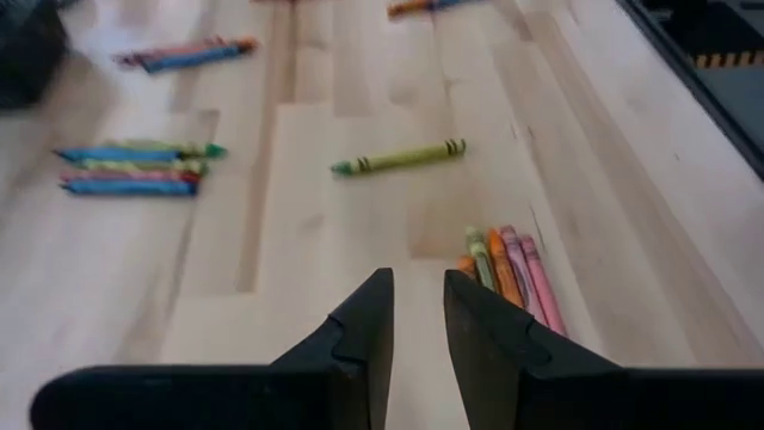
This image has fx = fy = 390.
Question: Turn this photo 90° to the right: does the magenta crayon @ column 507, row 232 end up below or above the yellow-green crayon @ column 364, row 165?
Answer: Below.

Question: Using only one horizontal arrow key, which one, left or right, walks a crosshair from the magenta crayon @ column 507, row 232 onto the yellow-green crayon @ column 364, row 165?
Answer: Left.

